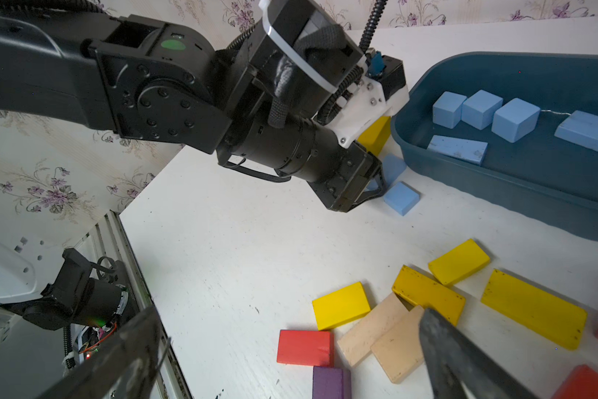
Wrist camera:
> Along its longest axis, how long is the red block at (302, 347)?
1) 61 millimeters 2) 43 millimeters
1
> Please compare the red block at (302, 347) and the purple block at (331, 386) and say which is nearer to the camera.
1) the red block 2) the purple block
2
